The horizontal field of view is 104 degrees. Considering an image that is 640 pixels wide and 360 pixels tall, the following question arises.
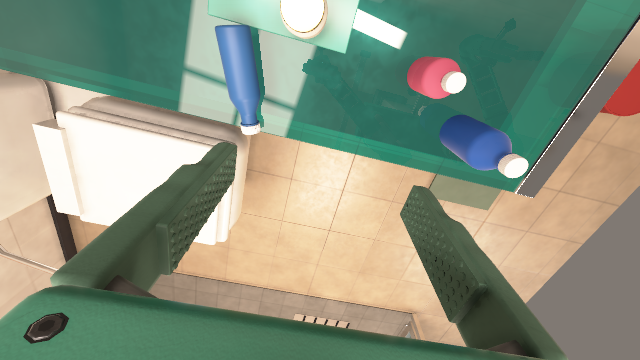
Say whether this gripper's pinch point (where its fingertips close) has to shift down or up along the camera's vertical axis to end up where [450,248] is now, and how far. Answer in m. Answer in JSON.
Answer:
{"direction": "down", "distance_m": 0.027}

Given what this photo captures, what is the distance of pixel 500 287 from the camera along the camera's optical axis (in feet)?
0.276

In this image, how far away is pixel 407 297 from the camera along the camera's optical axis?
2108 mm

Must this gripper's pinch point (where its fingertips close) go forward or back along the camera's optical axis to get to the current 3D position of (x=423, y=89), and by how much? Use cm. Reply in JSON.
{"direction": "forward", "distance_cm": 25.2}

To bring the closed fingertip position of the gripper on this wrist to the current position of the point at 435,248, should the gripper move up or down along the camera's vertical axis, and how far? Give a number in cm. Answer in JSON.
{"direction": "down", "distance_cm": 3.0}

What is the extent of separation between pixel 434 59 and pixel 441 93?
55mm

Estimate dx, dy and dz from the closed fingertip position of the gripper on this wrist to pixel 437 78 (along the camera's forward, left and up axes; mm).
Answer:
(226, -172, 151)

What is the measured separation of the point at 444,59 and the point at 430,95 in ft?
0.173

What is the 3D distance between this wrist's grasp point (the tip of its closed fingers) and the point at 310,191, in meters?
1.491

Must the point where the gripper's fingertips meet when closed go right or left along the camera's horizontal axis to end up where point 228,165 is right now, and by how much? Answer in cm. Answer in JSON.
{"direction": "left", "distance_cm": 4.8}

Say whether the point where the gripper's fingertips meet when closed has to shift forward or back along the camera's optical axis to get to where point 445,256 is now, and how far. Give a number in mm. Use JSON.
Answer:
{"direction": "back", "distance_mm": 42}

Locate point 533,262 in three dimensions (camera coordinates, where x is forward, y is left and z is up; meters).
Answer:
(1.916, -1.631, -0.630)

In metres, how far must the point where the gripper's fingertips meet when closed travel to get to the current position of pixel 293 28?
0.295

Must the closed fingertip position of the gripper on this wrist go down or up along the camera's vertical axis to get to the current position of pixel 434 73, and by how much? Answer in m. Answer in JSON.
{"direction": "up", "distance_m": 0.160}

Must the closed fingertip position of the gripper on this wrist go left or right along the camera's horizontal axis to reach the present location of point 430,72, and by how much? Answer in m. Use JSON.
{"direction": "right", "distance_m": 0.165}

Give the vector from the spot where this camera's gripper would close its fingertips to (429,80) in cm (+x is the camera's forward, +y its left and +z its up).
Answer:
(23.6, -16.4, 15.3)

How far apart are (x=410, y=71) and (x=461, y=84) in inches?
4.67

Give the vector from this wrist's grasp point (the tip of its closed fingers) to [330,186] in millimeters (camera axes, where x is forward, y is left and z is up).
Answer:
(1469, -65, -41)

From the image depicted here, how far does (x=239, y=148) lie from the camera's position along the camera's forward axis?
36.95 inches

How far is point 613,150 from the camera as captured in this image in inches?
58.77
